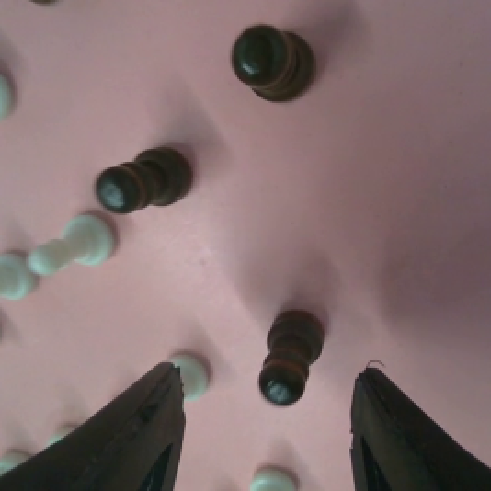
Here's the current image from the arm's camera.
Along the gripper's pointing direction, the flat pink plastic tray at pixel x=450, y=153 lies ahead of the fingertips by 23 millimeters.
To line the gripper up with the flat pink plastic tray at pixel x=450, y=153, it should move 42 millimeters to the right and 51 millimeters up.
